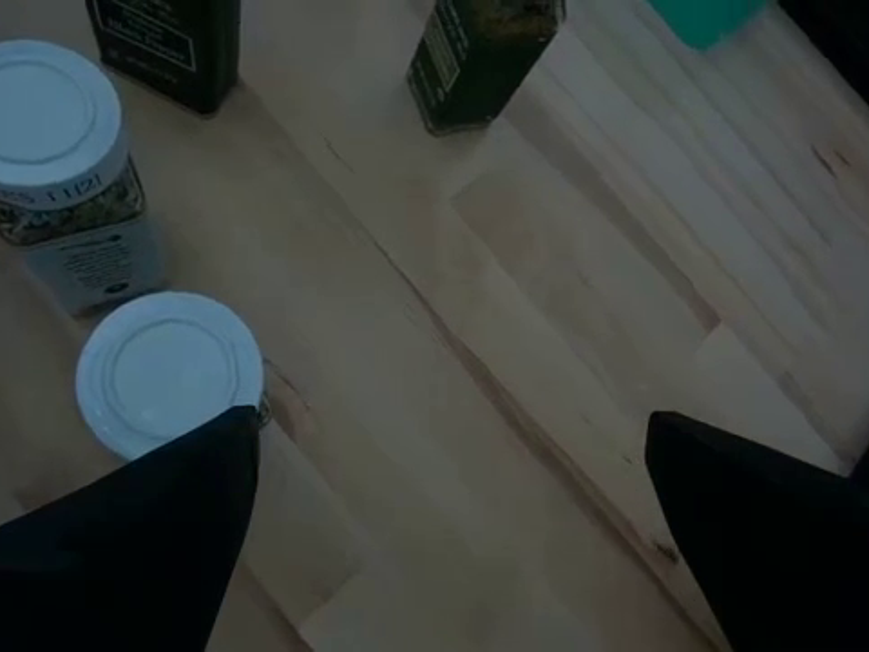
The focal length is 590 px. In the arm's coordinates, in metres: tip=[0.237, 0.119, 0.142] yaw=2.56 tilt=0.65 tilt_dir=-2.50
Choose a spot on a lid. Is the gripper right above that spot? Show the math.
Lid: at (172, 361)
Going straight down, the gripper lands at: (340, 455)
Error right in the image ≈ -0.058 m
Error up in the image ≈ 0.019 m
Image right, in the arm's axes = (cos(yaw), sin(yaw)) = (cos(2.56), sin(2.56)) = (-0.836, 0.549)
Image up, in the arm's axes = (-sin(yaw), cos(yaw)) = (-0.549, -0.836)
Move = error right * image right + error up * image up = -0.058 * (-0.836, 0.549) + 0.019 * (-0.549, -0.836) = (0.038, -0.048) m
New position = tip + move = (0.237, 0.119) + (0.038, -0.048) = (0.275, 0.071) m
Length of the move = sqrt(0.038^2 + (-0.048)^2) = 0.061 m
Lined up (within 0.02 m)? 0.061 >= 0.02, so no
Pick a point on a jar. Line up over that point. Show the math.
Jar: at (24, 102)
Going straight down, the gripper lands at: (340, 455)
Error right in the image ≈ -0.103 m
Error up in the image ≈ 0.087 m
Image right, in the arm's axes = (cos(yaw), sin(yaw)) = (cos(2.56), sin(2.56)) = (-0.836, 0.549)
Image up, in the arm's axes = (-sin(yaw), cos(yaw)) = (-0.549, -0.836)
Move = error right * image right + error up * image up = -0.103 * (-0.836, 0.549) + 0.087 * (-0.549, -0.836) = (0.038, -0.129) m
New position = tip + move = (0.237, 0.119) + (0.038, -0.129) = (0.275, -0.010) m
Length of the move = sqrt(0.038^2 + (-0.129)^2) = 0.134 m
Lined up before the move (within 0.02 m)? 0.134 >= 0.02, so no
